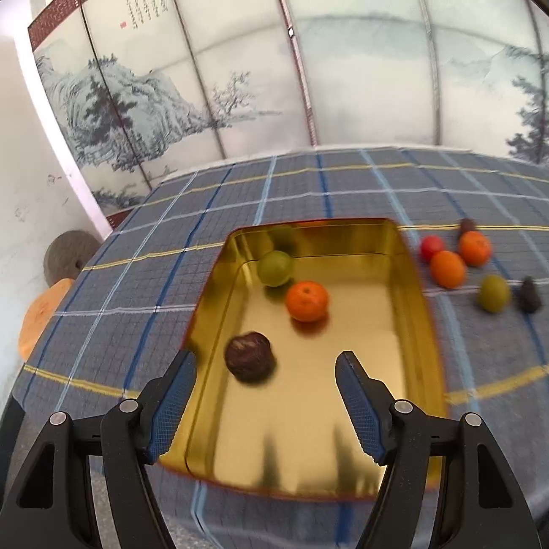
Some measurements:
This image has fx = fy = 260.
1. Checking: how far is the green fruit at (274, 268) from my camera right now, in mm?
~253 mm
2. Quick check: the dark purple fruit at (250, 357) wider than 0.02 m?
Yep
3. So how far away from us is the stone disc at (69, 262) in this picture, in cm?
~126.1 cm
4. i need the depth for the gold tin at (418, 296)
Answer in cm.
~17.6 cm
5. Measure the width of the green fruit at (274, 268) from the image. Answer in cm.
~3.7 cm
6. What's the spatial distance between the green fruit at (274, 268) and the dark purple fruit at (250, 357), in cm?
~9.5 cm
